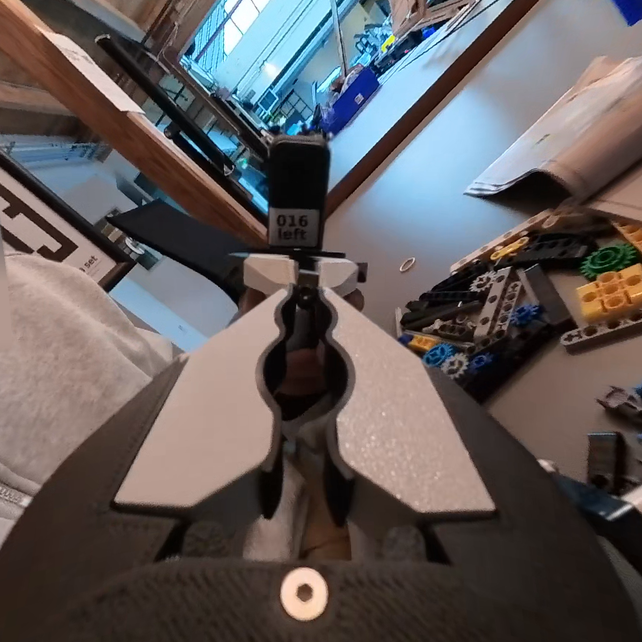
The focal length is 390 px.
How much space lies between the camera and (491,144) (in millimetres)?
401

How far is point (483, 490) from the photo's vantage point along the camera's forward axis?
68 millimetres

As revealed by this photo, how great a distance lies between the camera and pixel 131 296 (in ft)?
13.071

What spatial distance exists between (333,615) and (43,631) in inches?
1.45

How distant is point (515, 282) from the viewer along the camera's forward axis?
225 millimetres

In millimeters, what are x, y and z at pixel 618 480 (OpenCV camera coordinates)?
(91, 49, 124)

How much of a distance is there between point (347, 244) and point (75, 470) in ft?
1.680

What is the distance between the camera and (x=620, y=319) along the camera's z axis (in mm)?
162

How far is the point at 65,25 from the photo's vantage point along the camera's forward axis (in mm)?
3817

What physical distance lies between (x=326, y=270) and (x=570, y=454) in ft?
0.400

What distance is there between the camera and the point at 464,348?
8.70 inches

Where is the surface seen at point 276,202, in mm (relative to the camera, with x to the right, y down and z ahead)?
(-35, -89, 294)

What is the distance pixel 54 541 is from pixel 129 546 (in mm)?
12

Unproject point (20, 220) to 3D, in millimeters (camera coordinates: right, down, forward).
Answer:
(-501, -167, 632)

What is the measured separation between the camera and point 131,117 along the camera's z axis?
5.627 feet

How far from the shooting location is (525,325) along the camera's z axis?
19.6 centimetres
